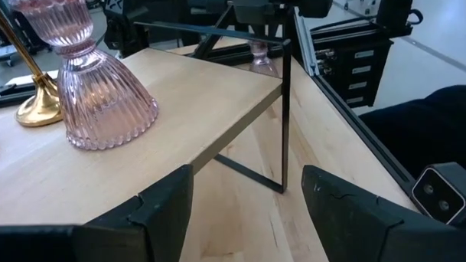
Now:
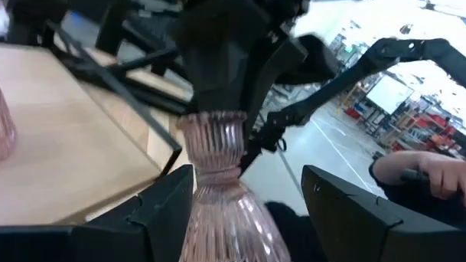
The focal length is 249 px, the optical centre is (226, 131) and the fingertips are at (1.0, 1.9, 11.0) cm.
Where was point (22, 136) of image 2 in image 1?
[161, 102]
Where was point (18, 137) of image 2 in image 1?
[158, 103]
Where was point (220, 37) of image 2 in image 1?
out of view
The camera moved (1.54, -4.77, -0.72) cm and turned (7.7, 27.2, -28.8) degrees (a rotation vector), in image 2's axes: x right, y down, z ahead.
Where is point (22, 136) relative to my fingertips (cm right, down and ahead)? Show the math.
Same point in image 1: (161, 102)
Lens distortion: small
Without the rotation = (161, 102) rotated by (-7.7, -27.2, 28.8) degrees = (34, 63)
Disparity in y = 63 - 136 = -73 px
Pixels from centre = 63 - 131 = -68 px
Depth = (focal length * move down - pixels from centre * move ahead) / disparity = (249 * (-4.77) - (-68) * (-0.72)) / (-73) = (-1187.73 - 48.96) / (-73) = -1236.69 / (-73) = 16.9 cm
Right of the camera ≈ -14.0 cm
Down from the camera ≈ 0.3 cm
Offset = (right, down, depth) - fingertips = (-14.0, 0.3, 16.9) - (1.0, 1.9, 11.0) = (-15.0, -1.6, 5.9) cm
Would closing now pinch that exact spot? no
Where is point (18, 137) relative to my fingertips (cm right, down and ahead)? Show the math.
Same point in image 1: (158, 103)
Lens distortion: small
Without the rotation = (158, 103) rotated by (-7.7, -27.2, 28.8) degrees = (30, 61)
Disparity in y = 61 - 137 = -76 px
Pixels from centre = 61 - 131 = -70 px
Depth = (focal length * move down - pixels from centre * move ahead) / disparity = (249 * (-4.77) - (-70) * (-0.72)) / (-76) = (-1187.73 - 50.4) / (-76) = -1238.13 / (-76) = 16.3 cm
Right of the camera ≈ -13.8 cm
Down from the camera ≈ 0.4 cm
Offset = (right, down, depth) - fingertips = (-13.8, 0.4, 16.3) - (1.0, 1.9, 11.0) = (-14.8, -1.5, 5.3) cm
Would closing now pinch that exact spot? no
